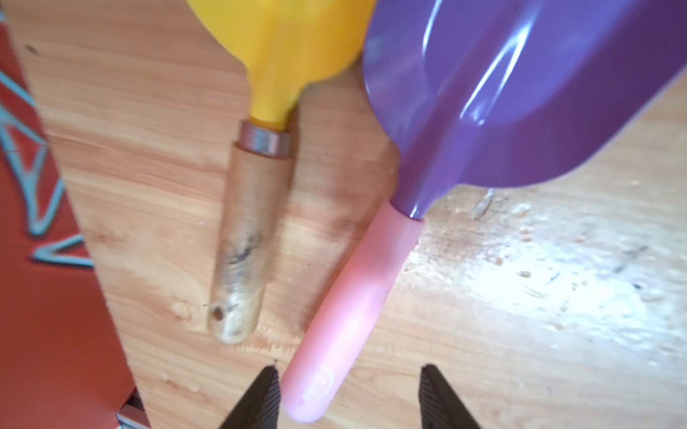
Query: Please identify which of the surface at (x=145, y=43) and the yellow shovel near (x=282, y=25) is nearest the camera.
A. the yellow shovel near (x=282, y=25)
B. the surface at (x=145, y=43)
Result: A.
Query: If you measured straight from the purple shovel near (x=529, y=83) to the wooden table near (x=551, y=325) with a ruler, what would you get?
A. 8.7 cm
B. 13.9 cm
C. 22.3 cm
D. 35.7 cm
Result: A.
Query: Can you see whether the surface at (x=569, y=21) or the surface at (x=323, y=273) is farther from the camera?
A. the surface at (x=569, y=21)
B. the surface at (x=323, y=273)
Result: B.
